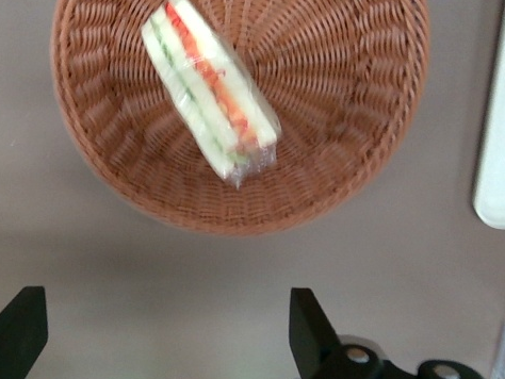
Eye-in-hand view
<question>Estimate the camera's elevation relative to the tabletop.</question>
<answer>It's 37.8 centimeters up.</answer>
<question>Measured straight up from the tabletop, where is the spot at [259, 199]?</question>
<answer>It's 3.2 centimeters up.</answer>
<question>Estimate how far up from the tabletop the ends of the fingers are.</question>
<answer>I'd estimate 25.0 centimeters.</answer>
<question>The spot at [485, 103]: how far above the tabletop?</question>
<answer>Its height is 0.0 centimeters.</answer>
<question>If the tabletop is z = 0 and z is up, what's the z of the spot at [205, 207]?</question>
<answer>It's 3.9 centimeters up.</answer>
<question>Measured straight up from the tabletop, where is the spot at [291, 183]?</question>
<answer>Its height is 2.8 centimeters.</answer>
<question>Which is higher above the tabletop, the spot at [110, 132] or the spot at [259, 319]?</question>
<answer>It's the spot at [110, 132].</answer>
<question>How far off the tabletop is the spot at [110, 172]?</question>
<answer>Its height is 5.4 centimeters.</answer>
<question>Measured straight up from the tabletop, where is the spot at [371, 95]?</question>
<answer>Its height is 3.0 centimeters.</answer>
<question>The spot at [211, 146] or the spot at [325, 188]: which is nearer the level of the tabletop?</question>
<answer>It's the spot at [325, 188].</answer>
